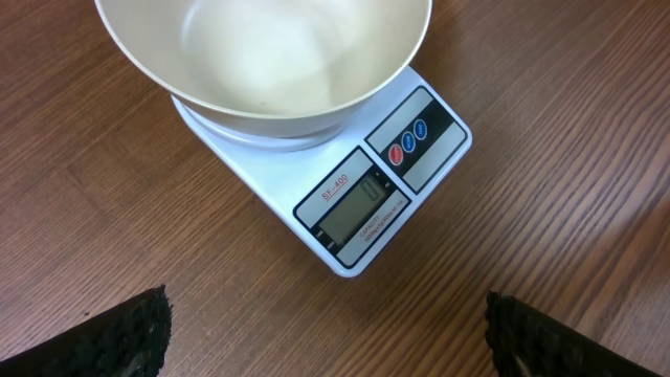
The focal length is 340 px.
Relative to the gripper, how far over to the left or right is the white scale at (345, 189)?
Right by 0.7 centimeters
What is the remaining forward travel for the fingers to reach the white scale?
[A] 40.8 centimeters
[B] 20.0 centimeters
[C] 14.0 centimeters
[D] 28.6 centimeters
C
